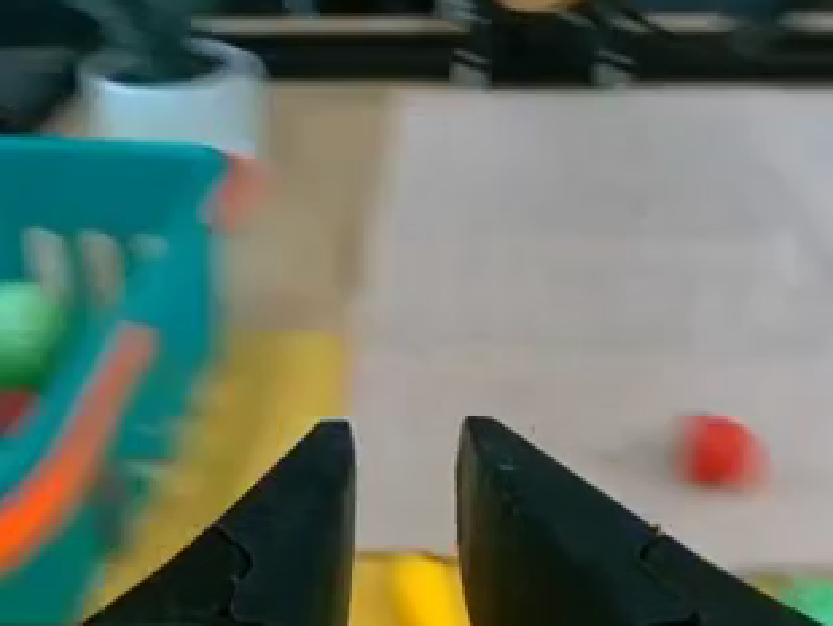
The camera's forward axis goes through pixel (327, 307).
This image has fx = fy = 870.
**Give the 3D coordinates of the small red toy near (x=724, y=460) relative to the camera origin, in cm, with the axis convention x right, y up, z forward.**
14.0, -5.4, 30.5

